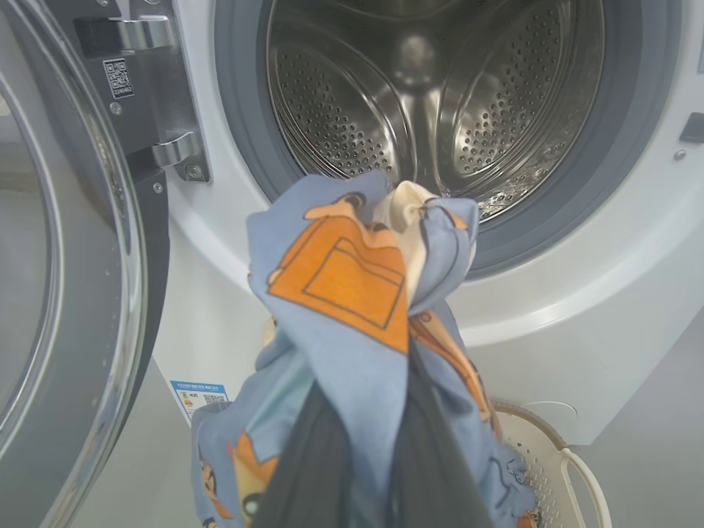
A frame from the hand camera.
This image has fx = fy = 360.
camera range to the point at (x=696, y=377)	616 mm.
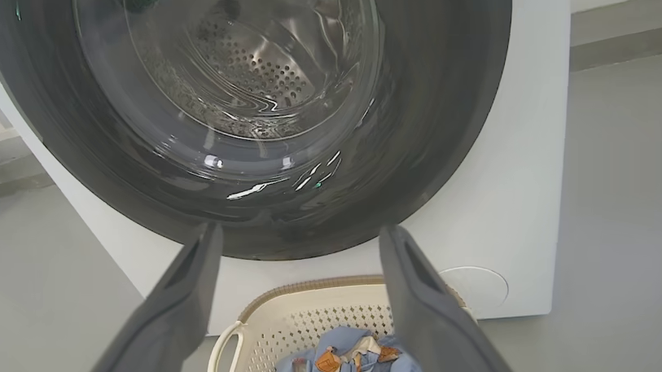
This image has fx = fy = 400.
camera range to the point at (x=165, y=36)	405 mm.
